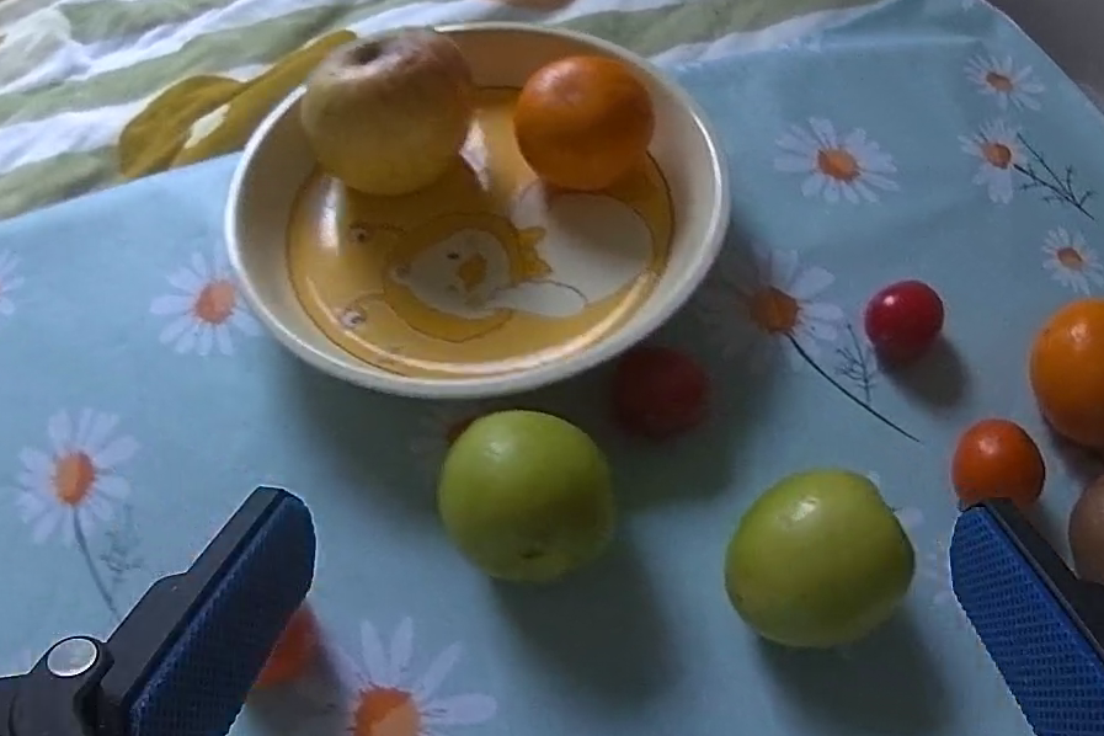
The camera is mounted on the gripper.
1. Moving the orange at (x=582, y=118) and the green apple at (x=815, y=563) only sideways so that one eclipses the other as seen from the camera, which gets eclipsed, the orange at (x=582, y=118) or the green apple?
the orange
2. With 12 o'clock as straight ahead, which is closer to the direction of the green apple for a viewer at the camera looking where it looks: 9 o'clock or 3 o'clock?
3 o'clock
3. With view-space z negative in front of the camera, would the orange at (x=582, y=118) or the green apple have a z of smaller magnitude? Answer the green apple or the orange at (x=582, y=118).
the green apple
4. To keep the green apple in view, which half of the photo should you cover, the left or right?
left
